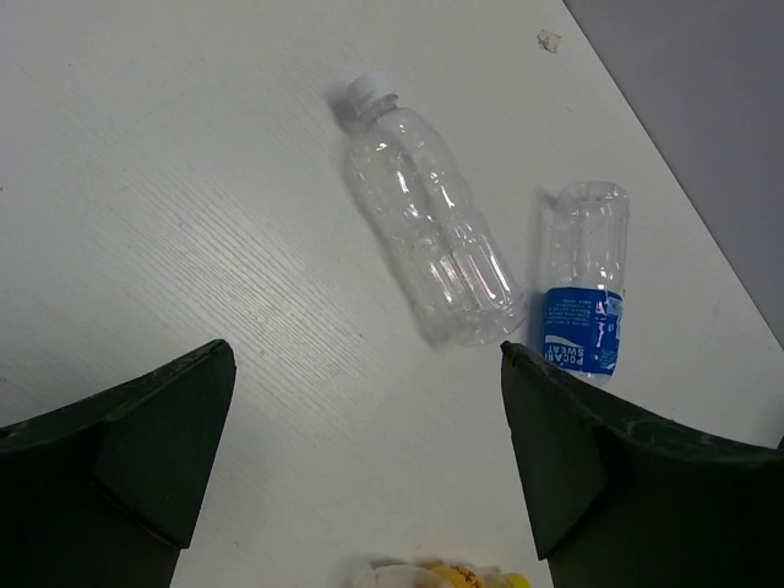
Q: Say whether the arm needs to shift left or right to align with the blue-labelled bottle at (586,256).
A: Going by the photo, right.
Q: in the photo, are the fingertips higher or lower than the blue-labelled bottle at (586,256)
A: The fingertips are lower in the photo.
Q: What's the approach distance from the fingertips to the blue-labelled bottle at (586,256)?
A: Roughly 0.208 m ahead of the tips.
